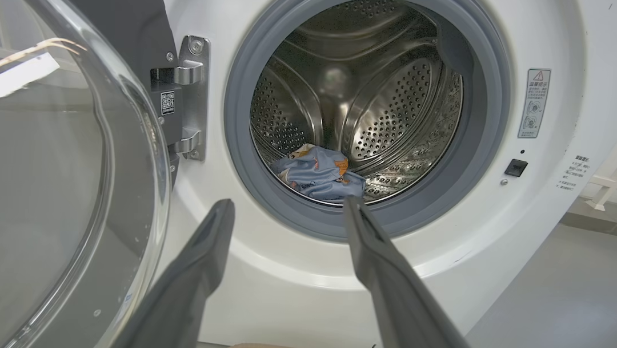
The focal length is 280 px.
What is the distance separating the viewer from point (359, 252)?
0.273 ft

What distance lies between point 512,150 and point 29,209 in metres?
0.47

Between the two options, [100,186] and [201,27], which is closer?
[100,186]

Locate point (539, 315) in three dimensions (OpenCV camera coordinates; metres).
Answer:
(0.646, 0.396, 0.801)

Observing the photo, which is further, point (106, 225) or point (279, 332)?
point (279, 332)

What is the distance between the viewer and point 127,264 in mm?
189

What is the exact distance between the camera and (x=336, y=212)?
1.467 ft

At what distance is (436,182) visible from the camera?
411 mm

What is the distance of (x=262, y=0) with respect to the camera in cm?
25.6

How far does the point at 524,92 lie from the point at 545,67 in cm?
3.1

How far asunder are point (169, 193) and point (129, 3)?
13.4cm

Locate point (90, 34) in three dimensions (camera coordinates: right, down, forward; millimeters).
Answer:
(-93, -59, 109)

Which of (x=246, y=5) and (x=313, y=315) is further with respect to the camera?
(x=313, y=315)

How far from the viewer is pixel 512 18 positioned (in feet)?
0.89

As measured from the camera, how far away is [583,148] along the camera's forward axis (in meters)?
0.33

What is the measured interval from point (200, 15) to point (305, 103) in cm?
40.5

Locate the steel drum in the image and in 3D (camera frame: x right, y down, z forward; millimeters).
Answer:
(378, 99), at (163, -172, 646)

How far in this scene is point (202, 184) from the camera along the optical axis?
1.174 feet
